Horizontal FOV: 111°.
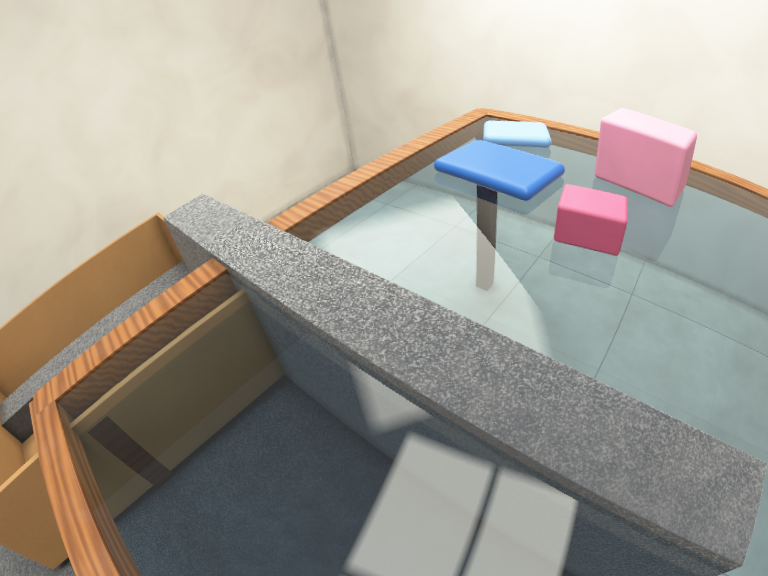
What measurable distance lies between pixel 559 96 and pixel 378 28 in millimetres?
1129

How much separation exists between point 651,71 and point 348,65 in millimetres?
1820

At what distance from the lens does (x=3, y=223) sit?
4.033ft

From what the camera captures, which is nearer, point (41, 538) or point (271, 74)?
point (41, 538)

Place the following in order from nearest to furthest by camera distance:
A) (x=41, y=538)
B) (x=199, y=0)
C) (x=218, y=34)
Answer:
(x=41, y=538), (x=199, y=0), (x=218, y=34)

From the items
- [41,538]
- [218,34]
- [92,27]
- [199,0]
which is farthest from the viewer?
[218,34]

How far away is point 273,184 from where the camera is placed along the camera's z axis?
7.922ft

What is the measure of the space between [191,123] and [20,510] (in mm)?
1949

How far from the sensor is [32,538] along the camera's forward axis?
0.473 m

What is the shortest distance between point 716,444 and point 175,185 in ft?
7.664

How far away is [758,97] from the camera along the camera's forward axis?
0.899 meters

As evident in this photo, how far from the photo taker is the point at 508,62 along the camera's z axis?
161.9 centimetres

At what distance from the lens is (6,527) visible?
42.2 cm

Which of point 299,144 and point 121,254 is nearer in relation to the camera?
point 121,254

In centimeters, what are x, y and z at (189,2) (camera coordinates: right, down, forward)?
(-101.0, -148.2, 149.9)

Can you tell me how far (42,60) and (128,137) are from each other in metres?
0.631

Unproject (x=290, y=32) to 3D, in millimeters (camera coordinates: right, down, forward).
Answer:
(-572, -1562, 2021)

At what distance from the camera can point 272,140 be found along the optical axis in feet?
7.464

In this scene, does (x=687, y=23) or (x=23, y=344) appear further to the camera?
(x=687, y=23)

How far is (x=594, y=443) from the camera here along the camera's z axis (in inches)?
14.83

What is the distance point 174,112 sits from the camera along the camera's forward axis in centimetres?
173.6

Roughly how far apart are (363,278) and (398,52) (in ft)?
6.232

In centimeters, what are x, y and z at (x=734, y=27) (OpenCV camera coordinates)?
(130.5, -97.0, 81.7)
